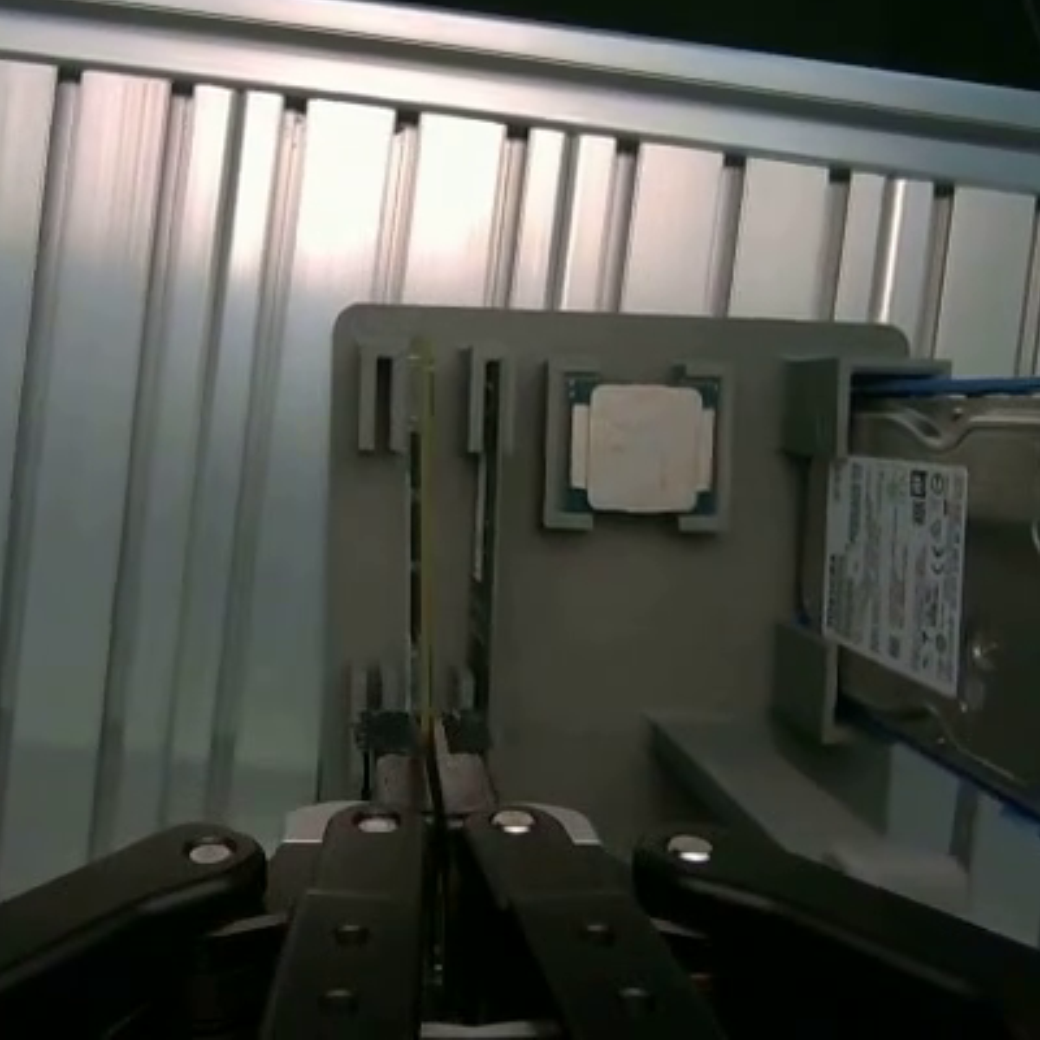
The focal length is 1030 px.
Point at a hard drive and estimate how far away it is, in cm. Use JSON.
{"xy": [989, 591], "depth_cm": 25.7}
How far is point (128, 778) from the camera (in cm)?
36.0
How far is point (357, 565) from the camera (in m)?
0.356
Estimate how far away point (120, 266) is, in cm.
36.0
